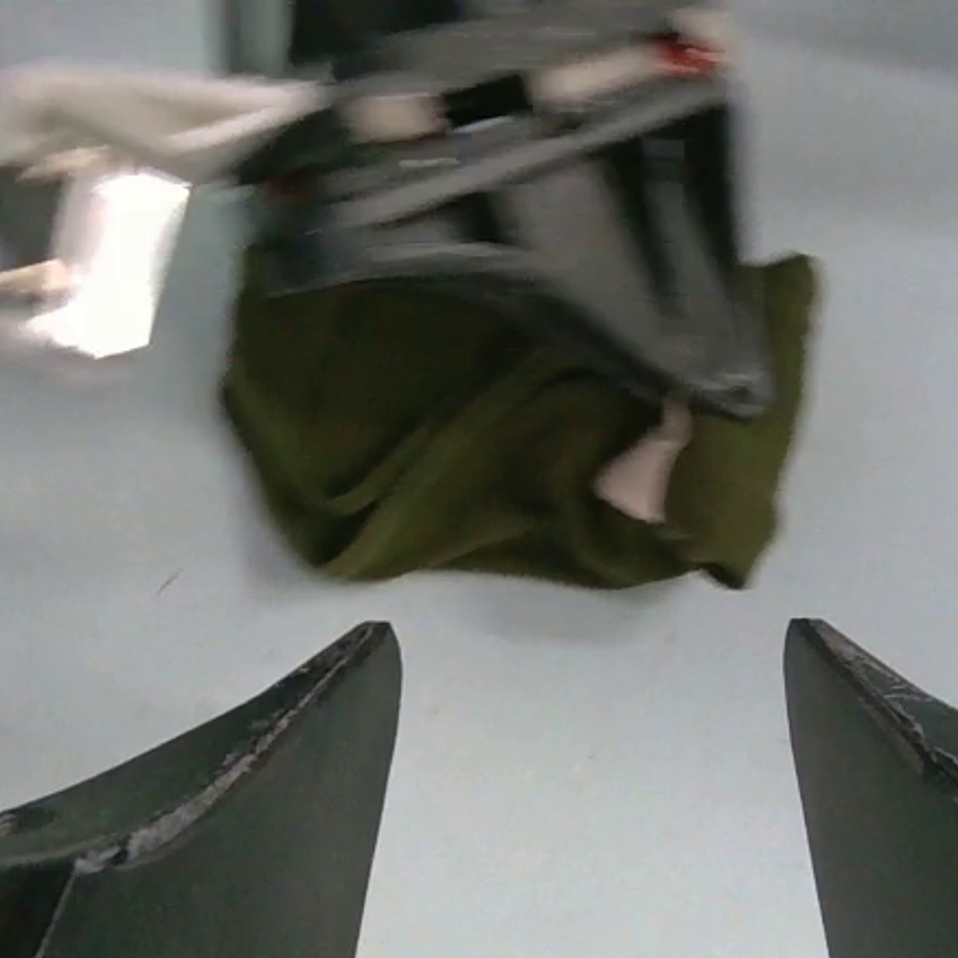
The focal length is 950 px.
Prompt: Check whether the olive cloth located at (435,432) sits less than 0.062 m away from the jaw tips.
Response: no

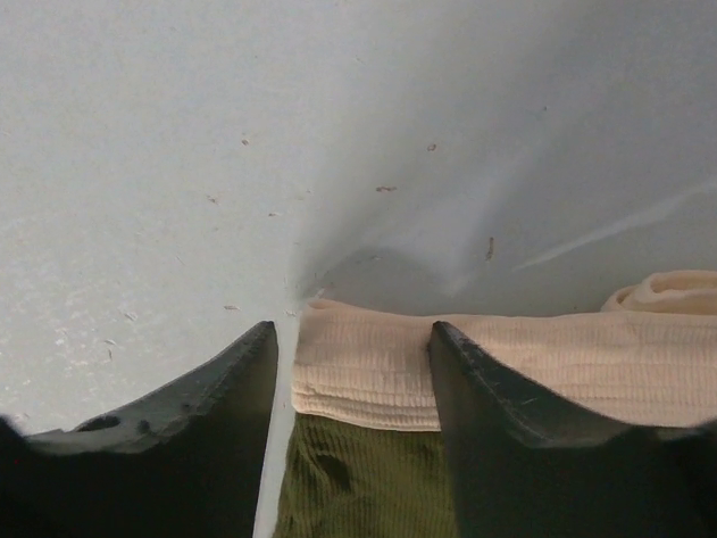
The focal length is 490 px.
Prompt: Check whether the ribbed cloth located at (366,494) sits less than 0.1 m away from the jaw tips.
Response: yes

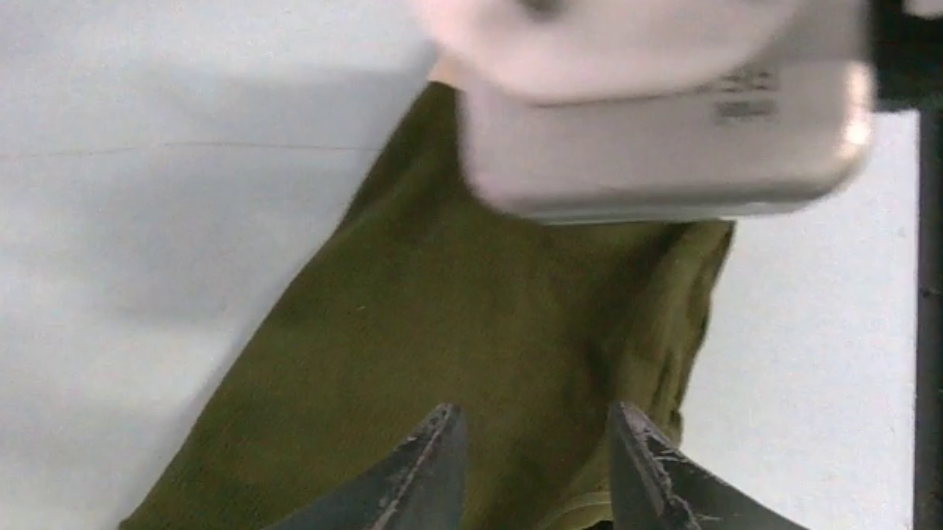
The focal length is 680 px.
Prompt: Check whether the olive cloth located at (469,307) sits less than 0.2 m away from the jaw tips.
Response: yes

